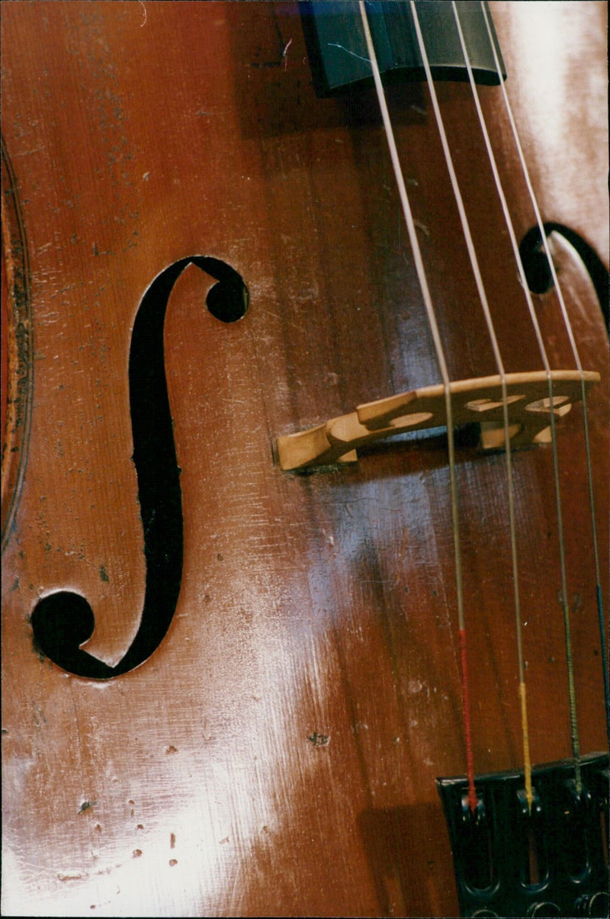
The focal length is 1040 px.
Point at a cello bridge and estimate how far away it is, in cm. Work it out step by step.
Position in the image: (435, 415)
Endpoints: (277, 448), (597, 379)
Size in the image = sqrt((597 - 277)^2 + (448 - 379)^2) = 327 px
Actual size: about 9.8 cm
Distance from the camera = focal length * actual size / size in the image = 1040 * 9.8 / 327 = 31.2 cm
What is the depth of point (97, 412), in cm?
33.3
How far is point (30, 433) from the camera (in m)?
0.331
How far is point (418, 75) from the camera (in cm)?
34.9
